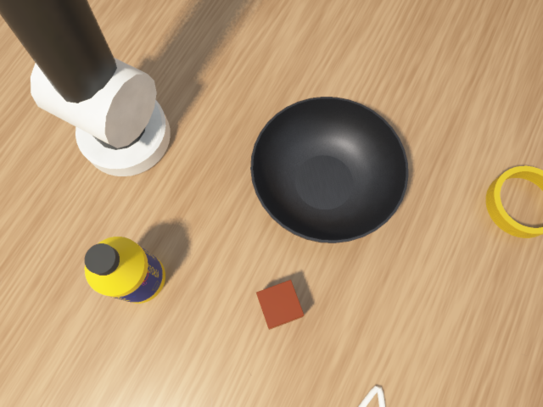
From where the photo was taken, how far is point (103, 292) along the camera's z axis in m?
0.45

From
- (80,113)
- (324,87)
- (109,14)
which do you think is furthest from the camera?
(109,14)

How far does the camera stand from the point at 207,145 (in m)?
0.61

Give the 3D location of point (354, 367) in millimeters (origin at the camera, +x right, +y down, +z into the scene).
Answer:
(98, 195, 519)

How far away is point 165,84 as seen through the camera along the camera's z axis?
63.8 centimetres

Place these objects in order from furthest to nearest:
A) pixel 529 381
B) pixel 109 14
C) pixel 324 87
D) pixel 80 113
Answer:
1. pixel 109 14
2. pixel 324 87
3. pixel 529 381
4. pixel 80 113

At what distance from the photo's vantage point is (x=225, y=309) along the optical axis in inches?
21.25

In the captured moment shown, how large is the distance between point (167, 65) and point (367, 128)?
30.8cm

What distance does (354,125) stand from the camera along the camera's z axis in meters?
0.58

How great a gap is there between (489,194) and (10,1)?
0.56 meters

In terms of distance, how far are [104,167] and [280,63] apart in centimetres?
29.2

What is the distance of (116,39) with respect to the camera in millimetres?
662

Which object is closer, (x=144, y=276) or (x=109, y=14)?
(x=144, y=276)

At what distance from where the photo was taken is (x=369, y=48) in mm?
654

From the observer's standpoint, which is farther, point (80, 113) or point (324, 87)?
point (324, 87)

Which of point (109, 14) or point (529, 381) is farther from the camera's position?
point (109, 14)

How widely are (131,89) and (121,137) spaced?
0.06m

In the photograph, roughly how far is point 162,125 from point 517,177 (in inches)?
18.95

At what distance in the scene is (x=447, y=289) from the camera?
54.5 cm

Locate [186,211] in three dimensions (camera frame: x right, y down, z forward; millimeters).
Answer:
(-113, 11, 579)

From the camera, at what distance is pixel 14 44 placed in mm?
660

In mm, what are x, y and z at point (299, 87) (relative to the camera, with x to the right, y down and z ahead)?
(41, -168, 634)

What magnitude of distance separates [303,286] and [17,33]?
398 mm
